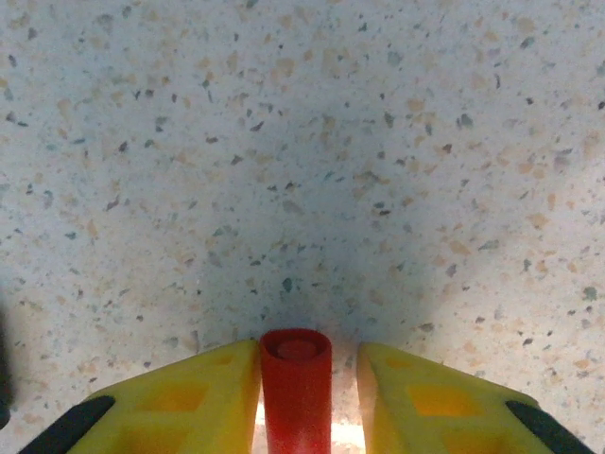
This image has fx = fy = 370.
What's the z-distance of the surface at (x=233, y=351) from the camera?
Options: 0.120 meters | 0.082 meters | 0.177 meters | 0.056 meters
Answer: 0.082 meters
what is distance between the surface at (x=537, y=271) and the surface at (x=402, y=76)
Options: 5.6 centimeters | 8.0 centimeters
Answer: 5.6 centimeters
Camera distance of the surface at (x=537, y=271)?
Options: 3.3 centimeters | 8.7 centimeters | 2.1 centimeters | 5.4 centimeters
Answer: 8.7 centimeters
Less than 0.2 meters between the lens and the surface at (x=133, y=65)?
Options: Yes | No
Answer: Yes
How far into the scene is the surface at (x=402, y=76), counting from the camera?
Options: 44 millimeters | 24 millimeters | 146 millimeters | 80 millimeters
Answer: 80 millimeters
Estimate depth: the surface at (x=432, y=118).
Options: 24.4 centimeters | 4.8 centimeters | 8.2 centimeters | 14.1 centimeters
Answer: 8.2 centimeters
